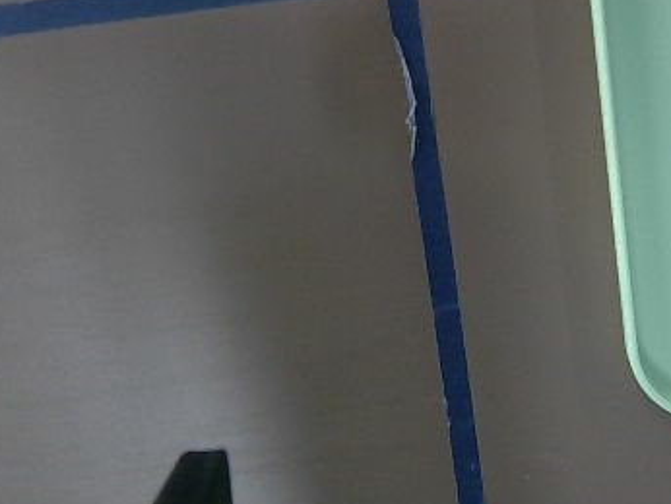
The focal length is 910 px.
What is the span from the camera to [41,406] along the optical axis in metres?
0.331

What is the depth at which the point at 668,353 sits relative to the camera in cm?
32.5

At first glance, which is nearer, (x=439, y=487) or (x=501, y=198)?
(x=501, y=198)

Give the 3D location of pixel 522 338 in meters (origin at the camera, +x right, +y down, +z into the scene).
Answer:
(0.068, 0.031, 0.325)

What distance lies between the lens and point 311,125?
0.306 m

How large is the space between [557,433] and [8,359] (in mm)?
197

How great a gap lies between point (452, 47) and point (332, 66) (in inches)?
1.59

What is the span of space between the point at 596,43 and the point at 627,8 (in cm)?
1.5

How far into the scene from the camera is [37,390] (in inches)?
12.95

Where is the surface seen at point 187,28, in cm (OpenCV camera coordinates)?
(-4.7, -7.2, 29.8)

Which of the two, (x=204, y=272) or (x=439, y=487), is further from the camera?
(x=439, y=487)

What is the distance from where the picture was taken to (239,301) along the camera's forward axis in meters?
0.321

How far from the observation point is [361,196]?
0.312 meters

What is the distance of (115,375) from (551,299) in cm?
15.6

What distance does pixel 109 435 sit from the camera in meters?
0.333

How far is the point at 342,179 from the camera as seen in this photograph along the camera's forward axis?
310 millimetres

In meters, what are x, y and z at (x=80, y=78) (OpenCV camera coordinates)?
(-0.081, -0.056, 0.302)

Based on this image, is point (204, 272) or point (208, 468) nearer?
point (208, 468)

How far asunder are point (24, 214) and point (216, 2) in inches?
3.73

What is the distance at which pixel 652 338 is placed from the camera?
0.323m

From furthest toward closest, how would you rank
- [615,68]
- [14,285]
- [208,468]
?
[14,285] > [615,68] > [208,468]

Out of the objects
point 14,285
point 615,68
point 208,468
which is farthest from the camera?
point 14,285

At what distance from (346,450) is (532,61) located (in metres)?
0.155
